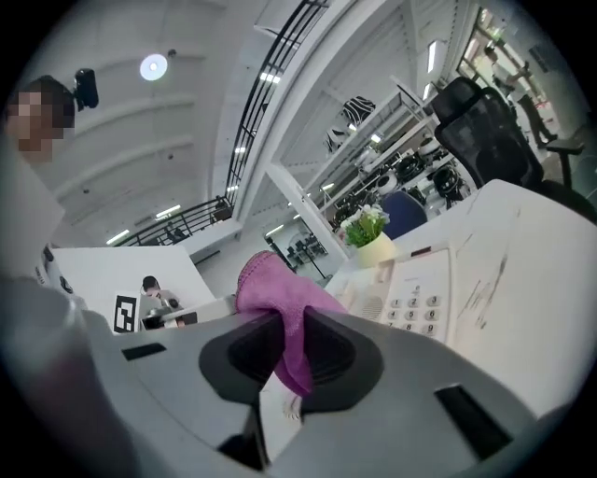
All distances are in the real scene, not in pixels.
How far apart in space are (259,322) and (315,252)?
18.288ft

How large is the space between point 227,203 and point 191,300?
3688mm

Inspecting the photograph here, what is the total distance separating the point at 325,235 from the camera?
223.5 centimetres

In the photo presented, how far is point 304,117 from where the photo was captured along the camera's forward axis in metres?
1.677

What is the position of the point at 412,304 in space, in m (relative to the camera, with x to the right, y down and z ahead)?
(0.159, 0.093, 0.151)

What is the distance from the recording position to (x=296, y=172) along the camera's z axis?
11.321ft

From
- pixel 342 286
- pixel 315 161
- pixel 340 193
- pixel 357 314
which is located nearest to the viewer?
pixel 357 314

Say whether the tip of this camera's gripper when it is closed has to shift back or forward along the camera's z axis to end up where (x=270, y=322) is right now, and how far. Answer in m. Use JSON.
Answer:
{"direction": "back", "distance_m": 0.025}

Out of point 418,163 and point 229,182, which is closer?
point 418,163

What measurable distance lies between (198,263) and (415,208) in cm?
553.4

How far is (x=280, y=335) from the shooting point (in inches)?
3.44

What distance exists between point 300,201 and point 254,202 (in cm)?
154.9

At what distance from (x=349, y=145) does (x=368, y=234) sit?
166.7cm

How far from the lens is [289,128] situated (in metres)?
1.753

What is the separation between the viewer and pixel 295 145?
262.2cm

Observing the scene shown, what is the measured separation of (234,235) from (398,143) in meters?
5.523

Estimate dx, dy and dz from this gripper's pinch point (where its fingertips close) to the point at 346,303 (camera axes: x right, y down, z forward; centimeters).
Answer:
(13.4, 11.9, 22.6)

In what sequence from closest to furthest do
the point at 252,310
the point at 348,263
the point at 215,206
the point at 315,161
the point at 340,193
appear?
the point at 252,310
the point at 348,263
the point at 340,193
the point at 315,161
the point at 215,206

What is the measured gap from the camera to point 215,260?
4572 mm

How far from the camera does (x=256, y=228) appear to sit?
5.815 metres

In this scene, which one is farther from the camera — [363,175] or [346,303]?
[363,175]

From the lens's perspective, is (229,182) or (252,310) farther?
(229,182)

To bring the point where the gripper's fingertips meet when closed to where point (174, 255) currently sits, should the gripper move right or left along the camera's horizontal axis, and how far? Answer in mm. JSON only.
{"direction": "left", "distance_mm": 1902}

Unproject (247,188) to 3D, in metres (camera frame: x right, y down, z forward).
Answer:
(-1.130, -1.118, 3.015)

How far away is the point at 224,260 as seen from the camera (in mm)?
4723

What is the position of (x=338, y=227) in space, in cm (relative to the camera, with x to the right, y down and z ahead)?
(62.5, -15.2, 210.8)

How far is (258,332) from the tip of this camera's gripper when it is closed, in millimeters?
35
